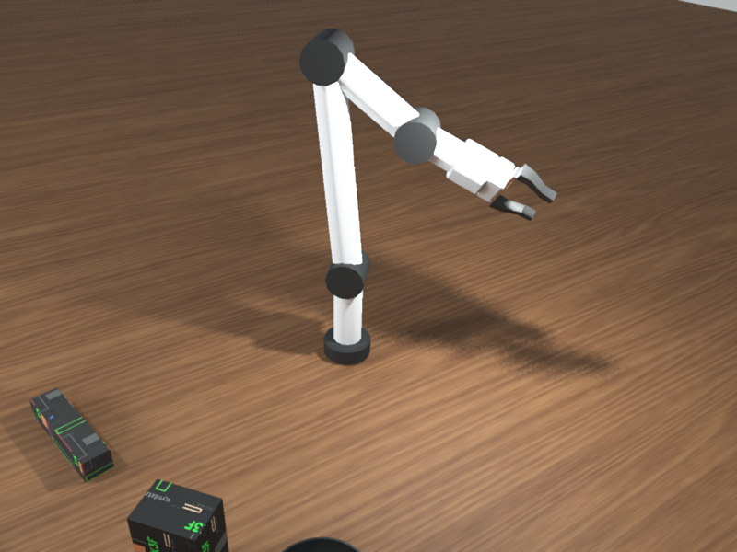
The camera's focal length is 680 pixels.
**What's the distance from my viewpoint to the surface at x=421, y=88? (Unit: m) No need to be exact.**
2.7 m

**I'd like the distance from the camera to the surface at x=177, y=518. (Unit: m) No need to be exact.**
0.8 m

**the depth at the box at x=72, y=434? (Unit: m) No need to be exact.**
1.0 m

**How far from the surface at x=507, y=109 is the box at x=72, y=434? (Unit: m) No need to be exact.**
2.0 m

**Is the surface at x=536, y=374 located more distant from the camera compared to the surface at x=312, y=138?**
No

**What is the Euclidean distance between the surface at x=635, y=321 and the surface at x=421, y=88? (Unit: m) No need to be exact.**
1.6 m

**How long would a straight line from the surface at x=543, y=161 to the surface at x=312, y=138 be? (Unit: m) No need to be exact.**
0.7 m

